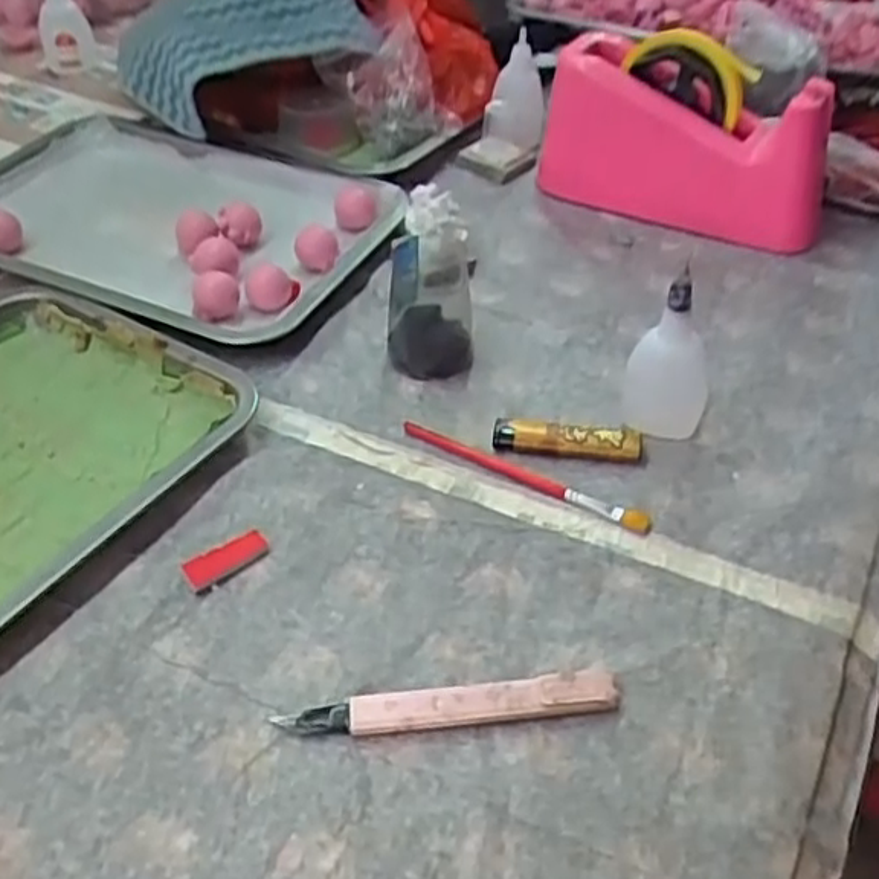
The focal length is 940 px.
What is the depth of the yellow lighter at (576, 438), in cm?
50.3
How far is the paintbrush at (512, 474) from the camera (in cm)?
49.3
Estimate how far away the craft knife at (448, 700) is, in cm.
39.2
